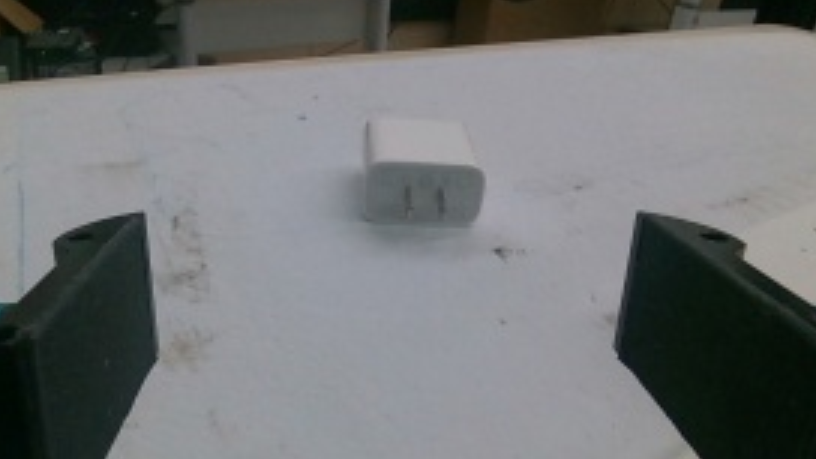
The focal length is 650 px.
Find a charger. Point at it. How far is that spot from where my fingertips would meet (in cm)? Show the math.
Where the fingertips would meet: at (389, 282), depth ~ 11.2 cm
Charger: at (424, 178), depth ~ 24.9 cm
Ahead = object depth - fingertip depth = 24.9 - 11.2 = 13.7 cm
Right of the fingertips ~ 2.6 cm
Down from the fingertips ~ -3.1 cm
Total distance = sqrt(ahead**2 + right**2 + down**2) = sqrt(13.7**2 + 2.6**2 + (-3.1)**2) = 14.3 cm
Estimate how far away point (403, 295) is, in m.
0.22
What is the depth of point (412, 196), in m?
0.25
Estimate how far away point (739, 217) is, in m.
0.28
